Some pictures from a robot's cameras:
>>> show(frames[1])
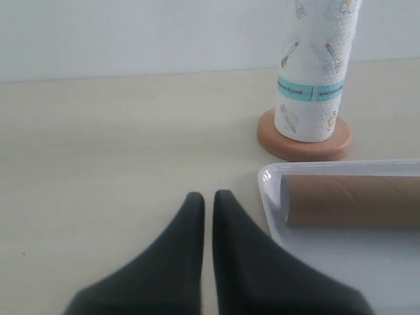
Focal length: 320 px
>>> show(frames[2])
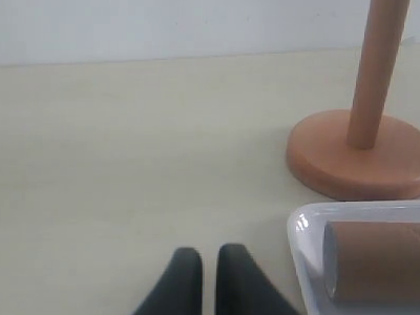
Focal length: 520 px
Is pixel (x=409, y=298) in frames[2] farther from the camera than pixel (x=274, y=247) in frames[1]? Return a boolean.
true
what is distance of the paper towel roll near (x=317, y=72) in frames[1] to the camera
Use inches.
14 in
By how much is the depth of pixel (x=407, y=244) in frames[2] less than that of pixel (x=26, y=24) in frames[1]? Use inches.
11 in
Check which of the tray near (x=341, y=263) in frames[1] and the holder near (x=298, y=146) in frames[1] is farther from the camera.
the holder
